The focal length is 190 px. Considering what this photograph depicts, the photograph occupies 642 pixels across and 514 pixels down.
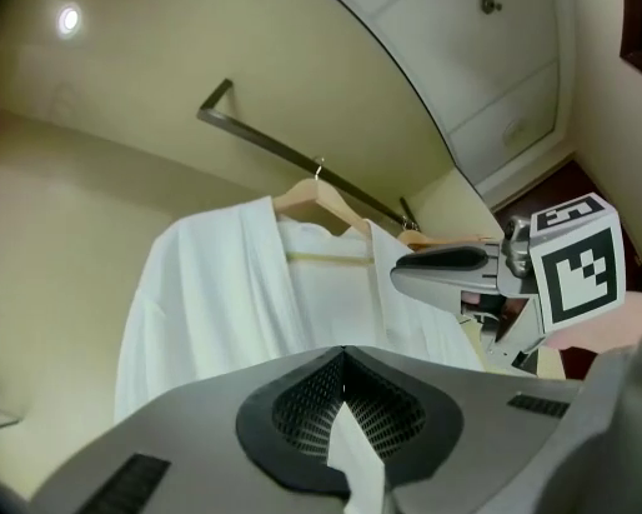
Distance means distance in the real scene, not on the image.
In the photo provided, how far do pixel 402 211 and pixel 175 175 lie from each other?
857 mm

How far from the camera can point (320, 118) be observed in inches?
17.70

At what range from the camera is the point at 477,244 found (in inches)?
6.22

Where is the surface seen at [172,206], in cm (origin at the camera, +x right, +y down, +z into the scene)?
(-37.4, -12.1, 40.9)

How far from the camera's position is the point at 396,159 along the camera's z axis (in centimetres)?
60.5

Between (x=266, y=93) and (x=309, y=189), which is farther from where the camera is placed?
(x=266, y=93)

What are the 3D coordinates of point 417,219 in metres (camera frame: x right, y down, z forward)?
(0.427, -0.167, 0.760)

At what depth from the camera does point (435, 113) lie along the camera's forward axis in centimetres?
57.8

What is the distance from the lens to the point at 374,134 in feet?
1.677

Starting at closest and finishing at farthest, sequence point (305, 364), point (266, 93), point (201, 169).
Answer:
point (305, 364) → point (266, 93) → point (201, 169)

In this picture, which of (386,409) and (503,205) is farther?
(503,205)

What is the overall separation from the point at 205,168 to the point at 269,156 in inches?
7.91

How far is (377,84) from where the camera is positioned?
374mm

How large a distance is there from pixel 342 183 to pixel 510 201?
132.8 centimetres

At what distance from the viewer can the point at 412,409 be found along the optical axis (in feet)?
0.180

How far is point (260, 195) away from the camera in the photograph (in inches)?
25.27

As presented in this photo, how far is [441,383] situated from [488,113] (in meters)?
1.140

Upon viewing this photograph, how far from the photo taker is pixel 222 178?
558mm

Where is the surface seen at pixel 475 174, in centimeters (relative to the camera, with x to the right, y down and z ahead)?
(98.0, -53.3, 91.6)

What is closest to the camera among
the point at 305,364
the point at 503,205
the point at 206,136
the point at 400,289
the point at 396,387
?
the point at 396,387

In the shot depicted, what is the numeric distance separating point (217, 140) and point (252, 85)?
0.588ft

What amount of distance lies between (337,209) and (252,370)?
0.978 feet
